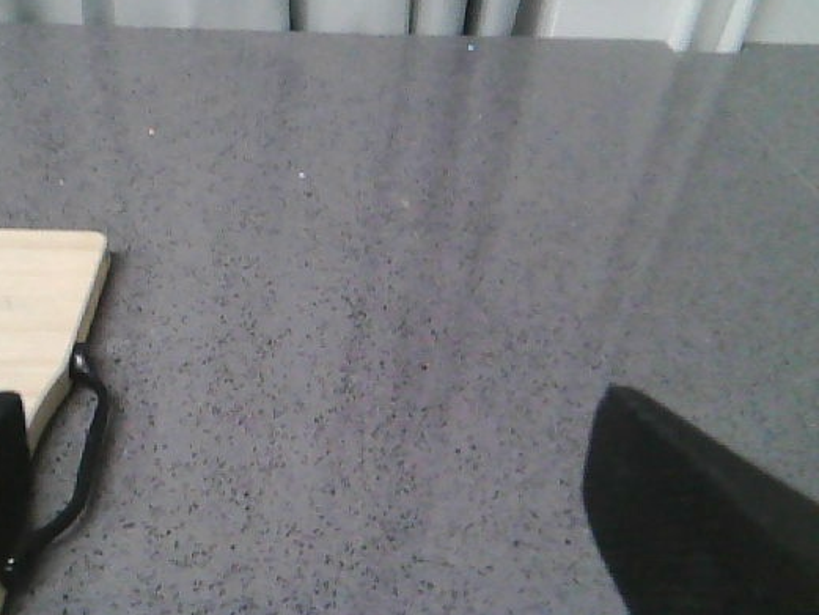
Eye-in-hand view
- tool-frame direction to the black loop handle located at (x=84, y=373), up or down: Down.
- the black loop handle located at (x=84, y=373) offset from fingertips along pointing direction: 206 millimeters.
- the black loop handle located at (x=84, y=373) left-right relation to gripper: Left.
